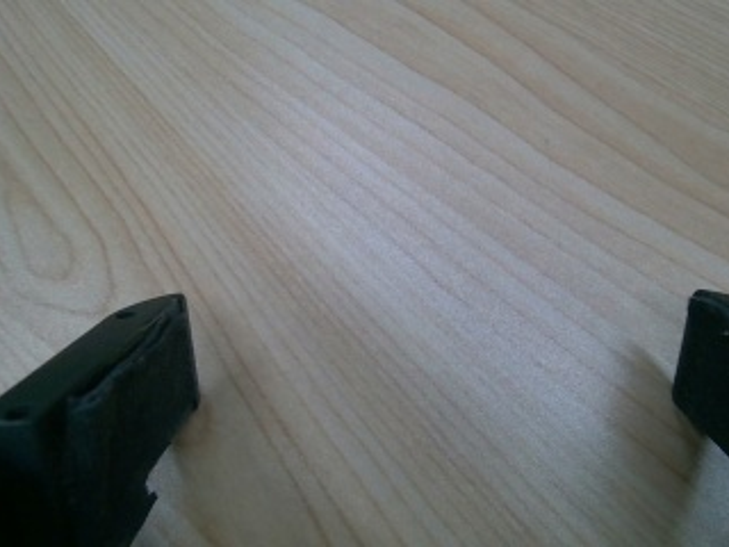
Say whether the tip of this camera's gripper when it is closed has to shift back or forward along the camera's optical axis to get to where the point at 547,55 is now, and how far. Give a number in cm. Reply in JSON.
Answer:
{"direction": "forward", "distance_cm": 2.5}

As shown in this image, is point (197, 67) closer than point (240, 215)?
No

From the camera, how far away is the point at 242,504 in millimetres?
88

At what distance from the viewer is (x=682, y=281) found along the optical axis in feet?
0.343

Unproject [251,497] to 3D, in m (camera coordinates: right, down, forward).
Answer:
(-0.020, 0.040, 0.089)

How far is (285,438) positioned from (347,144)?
72mm

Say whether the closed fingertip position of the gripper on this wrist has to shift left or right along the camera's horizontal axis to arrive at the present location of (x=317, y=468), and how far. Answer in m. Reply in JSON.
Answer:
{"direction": "left", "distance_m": 0.023}

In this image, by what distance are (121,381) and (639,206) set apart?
0.111 metres

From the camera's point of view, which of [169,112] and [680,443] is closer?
[680,443]

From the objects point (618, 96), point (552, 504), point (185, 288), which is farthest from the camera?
point (618, 96)

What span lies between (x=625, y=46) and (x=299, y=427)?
0.136 metres

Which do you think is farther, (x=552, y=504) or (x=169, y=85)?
(x=169, y=85)

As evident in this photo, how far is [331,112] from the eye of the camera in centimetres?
13.0

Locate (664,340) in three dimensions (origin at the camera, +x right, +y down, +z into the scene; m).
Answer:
(0.062, 0.014, 0.099)

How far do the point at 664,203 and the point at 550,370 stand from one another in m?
0.052

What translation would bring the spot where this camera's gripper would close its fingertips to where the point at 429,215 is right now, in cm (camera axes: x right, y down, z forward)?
(0.1, -2.0, 0.3)

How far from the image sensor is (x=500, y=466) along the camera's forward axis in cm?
8.9

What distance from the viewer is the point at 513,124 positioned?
4.97 inches

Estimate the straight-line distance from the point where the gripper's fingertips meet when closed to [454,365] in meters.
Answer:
0.018

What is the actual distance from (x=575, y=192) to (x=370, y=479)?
0.261ft

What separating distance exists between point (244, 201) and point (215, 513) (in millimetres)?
67

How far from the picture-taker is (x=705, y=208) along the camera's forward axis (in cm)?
11.2

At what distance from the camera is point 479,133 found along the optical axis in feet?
0.411

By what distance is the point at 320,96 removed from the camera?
0.133 meters

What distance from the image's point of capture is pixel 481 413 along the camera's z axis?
3.69 inches

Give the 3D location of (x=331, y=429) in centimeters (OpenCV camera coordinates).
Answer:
(-0.6, 2.9, 9.4)

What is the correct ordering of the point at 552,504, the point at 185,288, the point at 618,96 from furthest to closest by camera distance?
1. the point at 618,96
2. the point at 185,288
3. the point at 552,504
